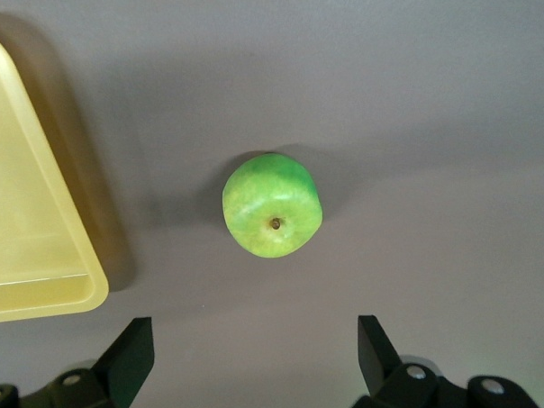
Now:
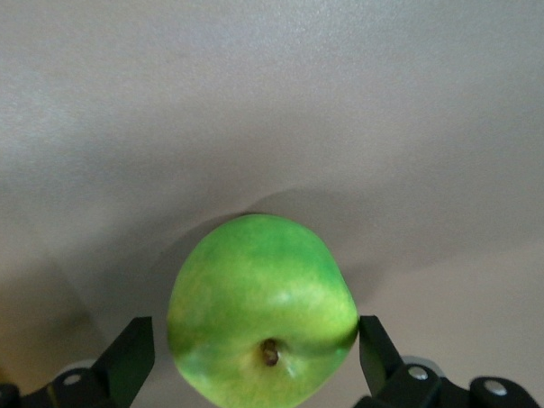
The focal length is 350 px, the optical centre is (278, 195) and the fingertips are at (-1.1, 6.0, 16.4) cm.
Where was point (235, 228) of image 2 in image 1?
[268, 158]
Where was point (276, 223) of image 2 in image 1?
[289, 160]
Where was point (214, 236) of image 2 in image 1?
[256, 160]
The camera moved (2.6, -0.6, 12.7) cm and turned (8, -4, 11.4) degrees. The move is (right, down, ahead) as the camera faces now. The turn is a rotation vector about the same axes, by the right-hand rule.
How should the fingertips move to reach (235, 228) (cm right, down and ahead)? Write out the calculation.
In image 1: (268, 158)
Lens distortion: small
Corrected for the turn = (268, 158) rotated by (-8, 4, -11.4) degrees = (290, 207)
Disparity in x = 290 - 235 = 55 px
Pixels from centre = 290 - 278 = 12 px
Depth = (focal length * move right - pixels from centre * move ahead) / disparity = (350 * 2.6 - 12 * 12.7) / 55 = (910 - 152.4) / 55 = 757.6 / 55 = 13.8 cm
Right of the camera = (x - centre x) * depth / focal length = (235 - 278) * 13.8 / 350 = -1.7 cm
Down from the camera = (y - centre y) * depth / focal length = (228 - 195) * 13.8 / 350 = 1.3 cm
From the fingertips = (right, down, depth) - fingertips = (-1.7, 1.3, 13.8) - (-1.1, 6.0, 16.4) = (-0.6, -4.7, -2.6) cm
Would closing now pinch that exact spot? no
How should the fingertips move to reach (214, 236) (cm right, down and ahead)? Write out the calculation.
In image 1: (256, 160)
Lens distortion: small
Corrected for the turn = (256, 160) rotated by (-8, 4, -11.4) degrees = (279, 211)
Disparity in x = 279 - 214 = 65 px
Pixels from centre = 279 - 278 = 1 px
Depth = (focal length * move right - pixels from centre * move ahead) / disparity = (350 * 2.6 - 1 * 12.7) / 65 = (910 - 12.7) / 65 = 897.3 / 65 = 13.8 cm
Right of the camera = (x - centre x) * depth / focal length = (214 - 278) * 13.8 / 350 = -2.5 cm
Down from the camera = (y - centre y) * depth / focal length = (236 - 195) * 13.8 / 350 = 1.6 cm
From the fingertips = (right, down, depth) - fingertips = (-2.5, 1.6, 13.8) - (-1.1, 6.0, 16.4) = (-1.4, -4.4, -2.6) cm
Would closing now pinch that exact spot? no
